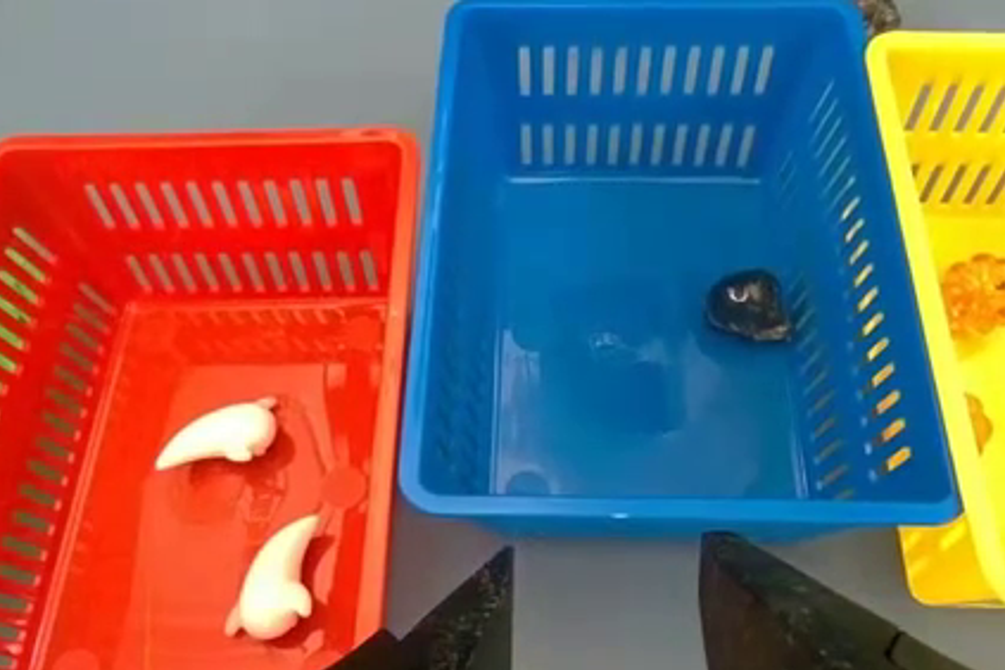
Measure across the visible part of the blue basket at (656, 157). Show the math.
True size ≈ 11.0 cm
Edges: (422, 272), (907, 269)
Size in pixels = √((907 − 422)² + (272 − 269)²) = 485 px
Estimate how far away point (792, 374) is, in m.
0.220
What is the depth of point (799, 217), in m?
0.225
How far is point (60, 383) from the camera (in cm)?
21.1
